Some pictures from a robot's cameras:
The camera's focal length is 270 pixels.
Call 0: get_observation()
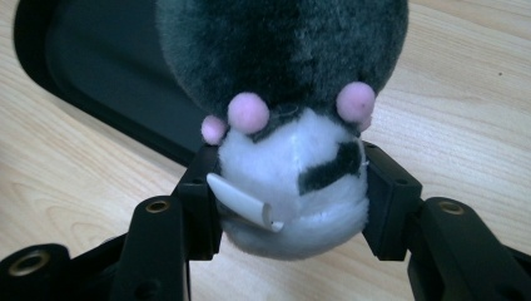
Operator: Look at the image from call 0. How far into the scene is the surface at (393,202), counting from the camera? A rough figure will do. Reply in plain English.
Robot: About 3 in from the camera.
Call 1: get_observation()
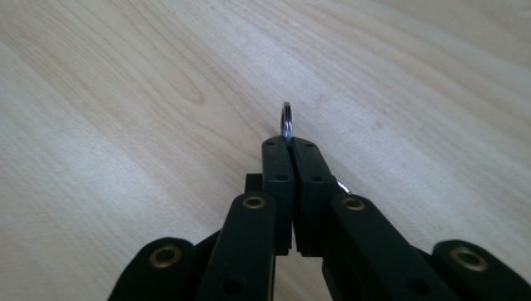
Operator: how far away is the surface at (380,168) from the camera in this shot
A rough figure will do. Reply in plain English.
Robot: Its depth is about 5 in.
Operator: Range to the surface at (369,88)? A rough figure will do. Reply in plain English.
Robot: Looks like 5 in.
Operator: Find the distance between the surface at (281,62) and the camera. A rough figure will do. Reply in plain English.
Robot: Its depth is about 5 in.
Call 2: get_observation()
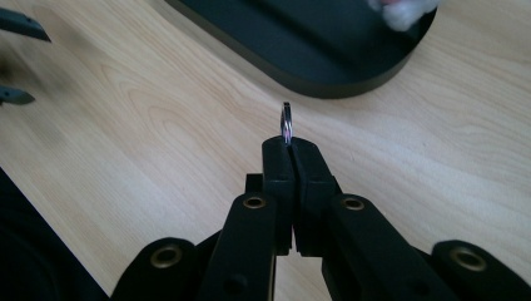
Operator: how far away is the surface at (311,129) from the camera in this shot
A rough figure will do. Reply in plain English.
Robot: Roughly 9 in.
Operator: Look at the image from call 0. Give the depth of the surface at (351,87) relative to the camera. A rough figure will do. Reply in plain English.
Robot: Looks like 3 in.
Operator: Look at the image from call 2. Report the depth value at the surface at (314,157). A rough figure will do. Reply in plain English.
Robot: Its depth is about 4 in.
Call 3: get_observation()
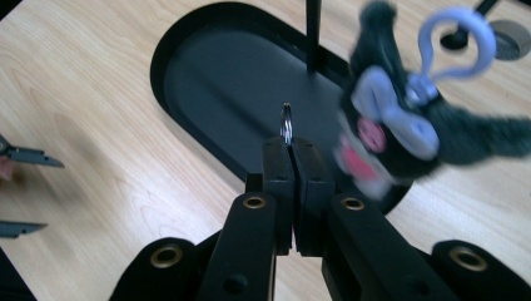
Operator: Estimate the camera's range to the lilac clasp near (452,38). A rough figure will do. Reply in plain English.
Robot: 4 in.
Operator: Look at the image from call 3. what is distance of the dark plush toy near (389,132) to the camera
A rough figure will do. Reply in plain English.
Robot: Close to 6 in.
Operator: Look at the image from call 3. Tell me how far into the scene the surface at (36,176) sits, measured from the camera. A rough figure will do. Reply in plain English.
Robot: About 12 in.
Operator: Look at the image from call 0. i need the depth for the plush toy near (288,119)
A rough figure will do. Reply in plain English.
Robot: The camera is 3 in from the plush toy near (288,119).
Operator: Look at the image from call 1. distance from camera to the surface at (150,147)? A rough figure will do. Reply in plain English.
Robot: Depth: 5 in.
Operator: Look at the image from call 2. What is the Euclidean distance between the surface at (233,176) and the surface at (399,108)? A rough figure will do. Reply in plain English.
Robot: About 6 in.
